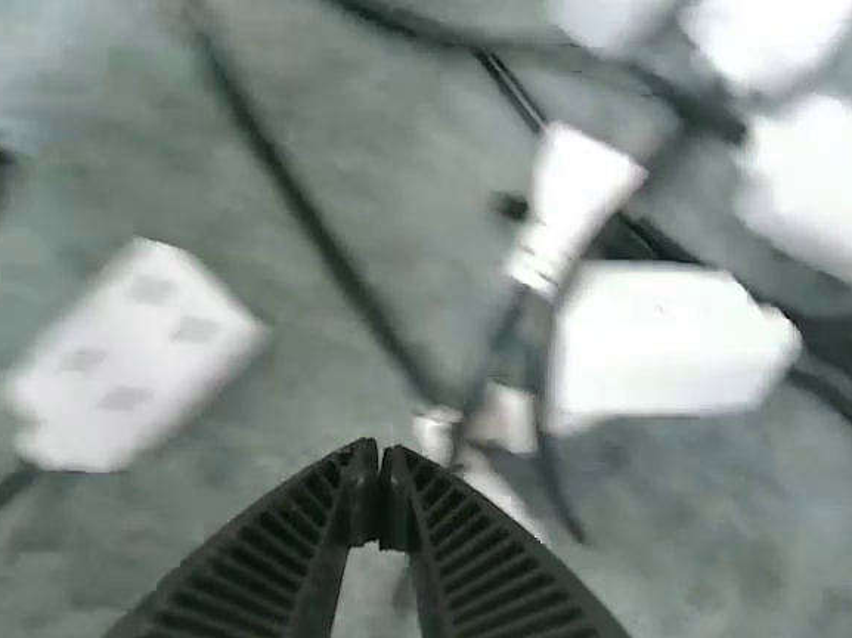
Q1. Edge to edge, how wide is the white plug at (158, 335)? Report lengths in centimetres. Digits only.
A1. 3.8

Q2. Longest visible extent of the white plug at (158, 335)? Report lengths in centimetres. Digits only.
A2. 5.5

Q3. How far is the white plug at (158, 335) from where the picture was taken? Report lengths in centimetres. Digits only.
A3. 14.6

